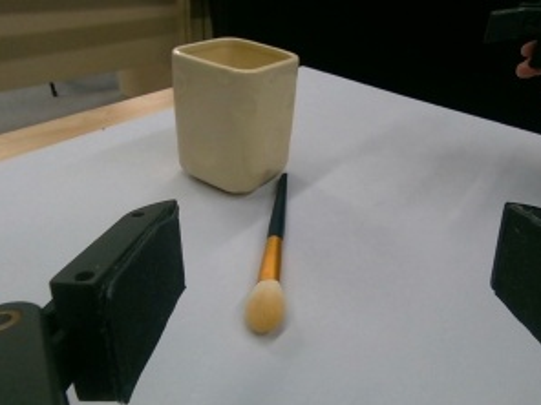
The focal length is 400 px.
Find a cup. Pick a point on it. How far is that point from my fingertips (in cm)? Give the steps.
Where the fingertips would meet: pixel (333, 226), depth ≈ 11.2 cm
Cup: pixel (234, 73), depth ≈ 28.5 cm
Forward = object depth - fingertip depth = 28.5 - 11.2 = 17.3 cm
Right of the fingertips ≈ -5.5 cm
Down from the fingertips ≈ -10.7 cm
Straight-line distance = sqrt(forward^2 + right^2 + down^2) = sqrt(17.3^2 + (-5.5)^2 + (-10.7)^2) = 21.1 cm
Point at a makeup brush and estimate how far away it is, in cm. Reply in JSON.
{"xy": [264, 312], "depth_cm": 23.3}
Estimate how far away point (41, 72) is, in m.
1.49
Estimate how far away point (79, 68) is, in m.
1.58
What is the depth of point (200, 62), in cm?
29.3
